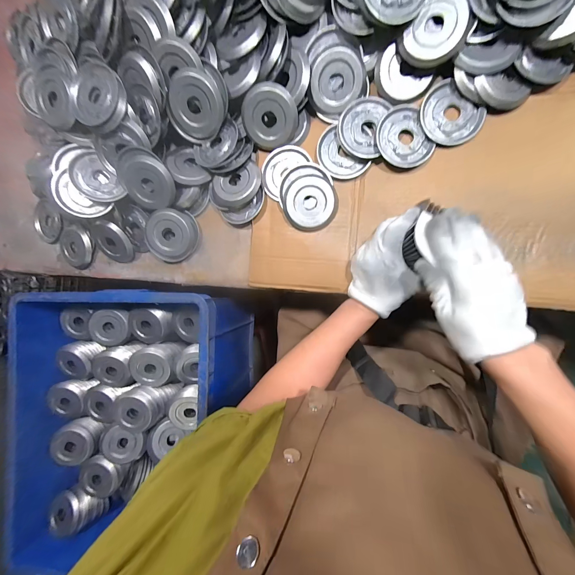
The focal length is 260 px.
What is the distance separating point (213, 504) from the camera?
7.42 inches

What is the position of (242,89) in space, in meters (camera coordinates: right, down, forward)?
(-0.069, -0.305, 0.401)

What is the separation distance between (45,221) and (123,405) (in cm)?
42.8

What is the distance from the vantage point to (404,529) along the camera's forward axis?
0.168 metres

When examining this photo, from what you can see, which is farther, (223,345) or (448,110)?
(223,345)

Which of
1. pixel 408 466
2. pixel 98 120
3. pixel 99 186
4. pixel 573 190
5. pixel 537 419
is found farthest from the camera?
pixel 99 186

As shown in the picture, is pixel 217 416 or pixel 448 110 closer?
pixel 217 416

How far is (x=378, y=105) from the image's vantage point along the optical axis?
390 millimetres

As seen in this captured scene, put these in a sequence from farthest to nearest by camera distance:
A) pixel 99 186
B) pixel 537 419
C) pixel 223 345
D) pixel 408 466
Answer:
pixel 223 345, pixel 99 186, pixel 537 419, pixel 408 466

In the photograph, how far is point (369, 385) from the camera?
0.364 metres

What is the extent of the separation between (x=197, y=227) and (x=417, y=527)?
1.556 feet

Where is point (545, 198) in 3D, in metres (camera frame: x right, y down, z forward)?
(0.354, -0.122, 0.358)

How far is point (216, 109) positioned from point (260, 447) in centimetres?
45.7

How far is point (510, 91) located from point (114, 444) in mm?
907

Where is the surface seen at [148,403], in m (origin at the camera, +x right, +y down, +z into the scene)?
(-0.278, 0.231, 0.522)

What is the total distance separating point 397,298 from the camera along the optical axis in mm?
352

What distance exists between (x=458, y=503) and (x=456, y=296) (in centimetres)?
18.1

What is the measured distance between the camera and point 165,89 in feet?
1.318

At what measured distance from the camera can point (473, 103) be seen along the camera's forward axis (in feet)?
1.204

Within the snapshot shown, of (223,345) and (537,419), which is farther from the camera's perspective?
(223,345)

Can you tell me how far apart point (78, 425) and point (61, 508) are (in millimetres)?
195

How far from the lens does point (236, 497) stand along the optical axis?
19.9 cm

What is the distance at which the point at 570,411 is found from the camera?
238 millimetres
